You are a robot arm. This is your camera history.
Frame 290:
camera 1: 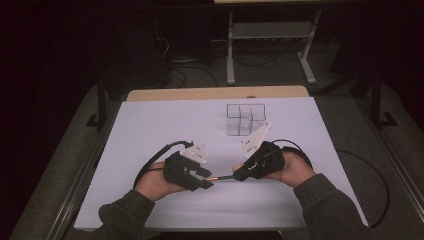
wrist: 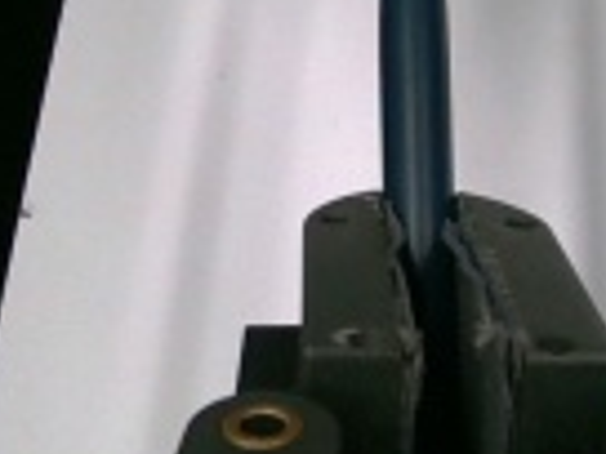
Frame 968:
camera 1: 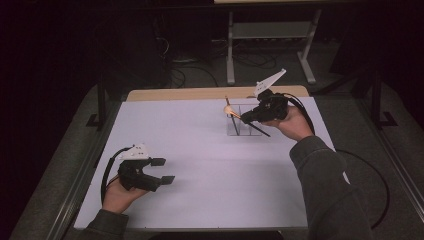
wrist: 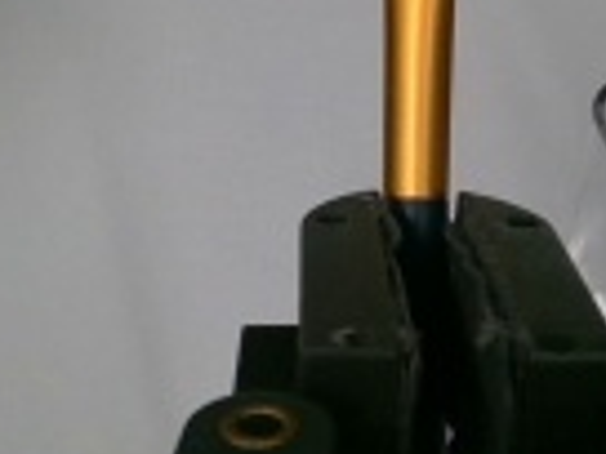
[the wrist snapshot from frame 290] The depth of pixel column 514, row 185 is 22 cm.
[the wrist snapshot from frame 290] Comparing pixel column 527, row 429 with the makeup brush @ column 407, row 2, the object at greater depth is the makeup brush @ column 407, row 2.
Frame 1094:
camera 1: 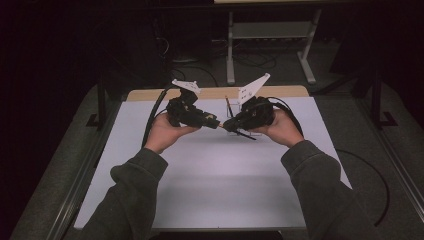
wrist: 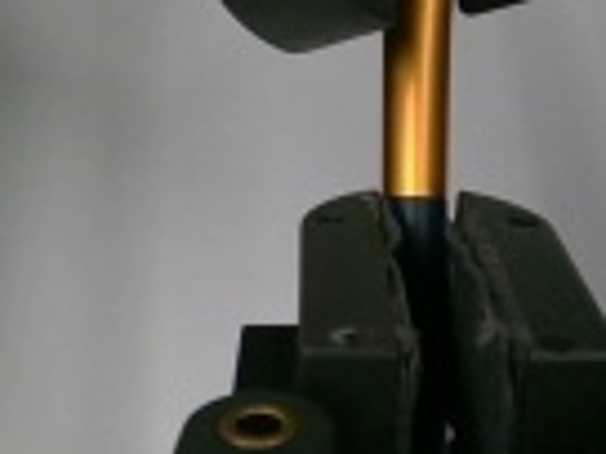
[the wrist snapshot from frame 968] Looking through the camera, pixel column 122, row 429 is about 25 cm away.
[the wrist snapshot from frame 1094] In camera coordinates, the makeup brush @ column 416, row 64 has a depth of 9 cm.
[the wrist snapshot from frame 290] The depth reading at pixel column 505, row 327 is 8 cm.
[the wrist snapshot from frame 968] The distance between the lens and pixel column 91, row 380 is 26 cm.
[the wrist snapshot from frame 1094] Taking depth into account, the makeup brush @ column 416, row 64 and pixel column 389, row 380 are 3 cm apart.
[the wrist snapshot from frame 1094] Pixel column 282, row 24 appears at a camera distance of 10 cm.
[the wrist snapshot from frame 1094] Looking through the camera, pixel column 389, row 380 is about 7 cm away.
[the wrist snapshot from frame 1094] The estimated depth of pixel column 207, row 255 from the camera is 30 cm.
